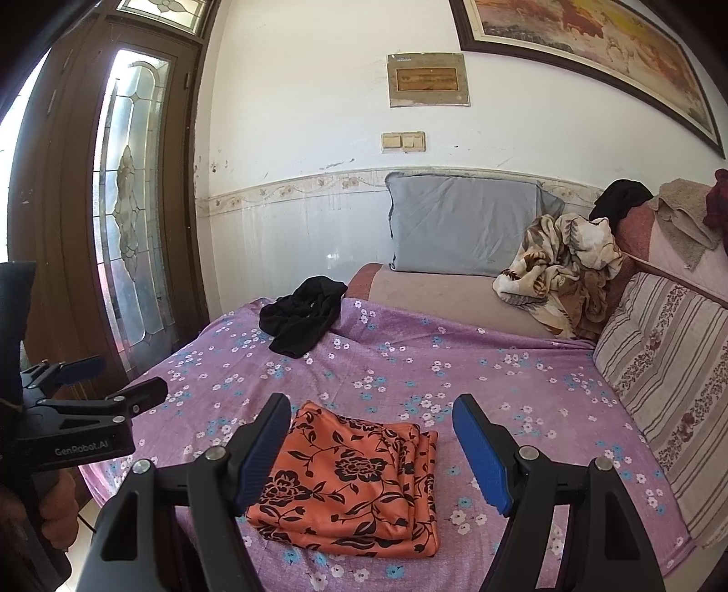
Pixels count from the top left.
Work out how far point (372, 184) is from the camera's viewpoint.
Looks like 102.8 cm.

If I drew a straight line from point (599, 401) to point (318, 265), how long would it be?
Close to 114.9 cm.

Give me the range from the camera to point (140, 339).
That's 92.4 cm.

